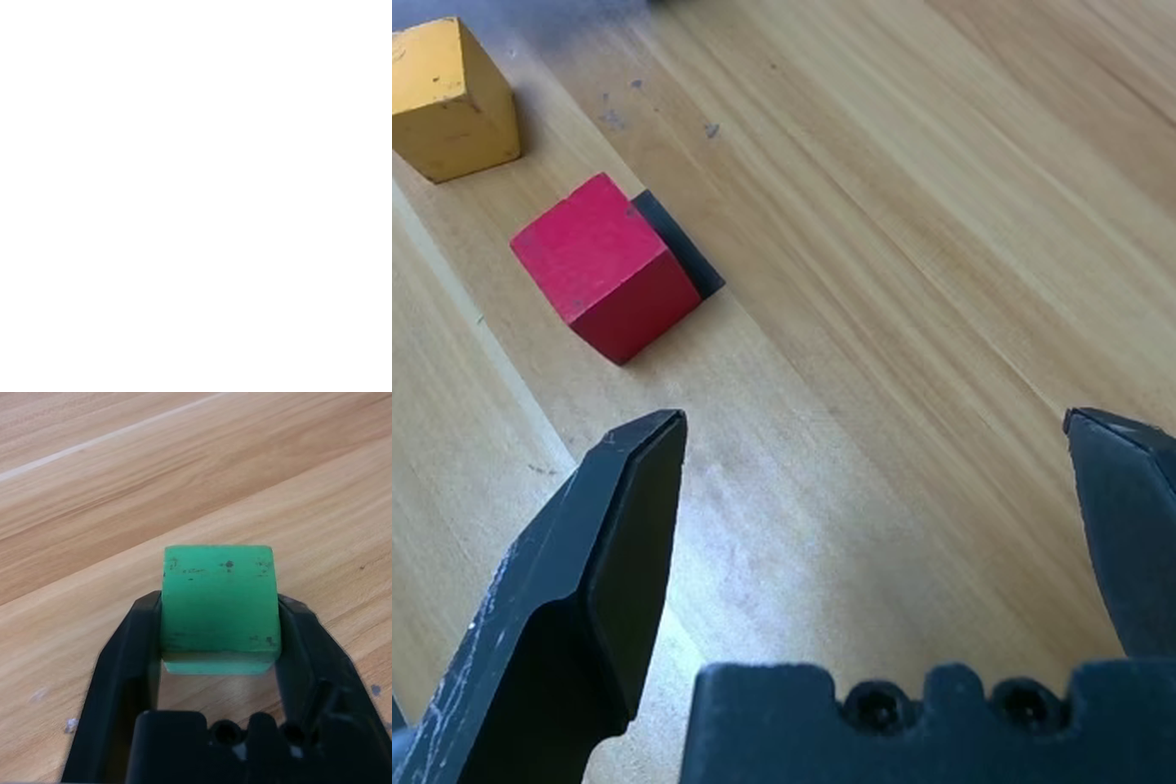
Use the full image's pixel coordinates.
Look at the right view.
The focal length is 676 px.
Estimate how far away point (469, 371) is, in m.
0.248
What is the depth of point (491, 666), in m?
0.069
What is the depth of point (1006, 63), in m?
0.264
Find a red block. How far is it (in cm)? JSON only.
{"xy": [605, 269], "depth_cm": 21.0}
